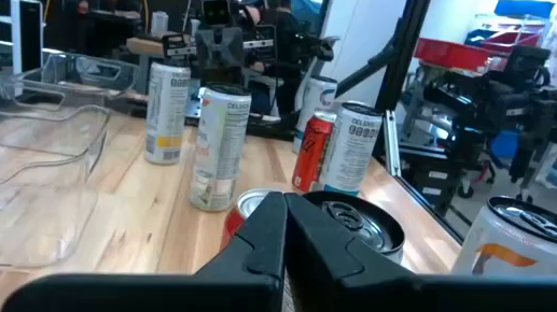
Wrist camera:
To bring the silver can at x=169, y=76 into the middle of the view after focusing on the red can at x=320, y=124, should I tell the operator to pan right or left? left
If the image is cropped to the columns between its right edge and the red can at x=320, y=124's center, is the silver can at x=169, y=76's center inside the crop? no
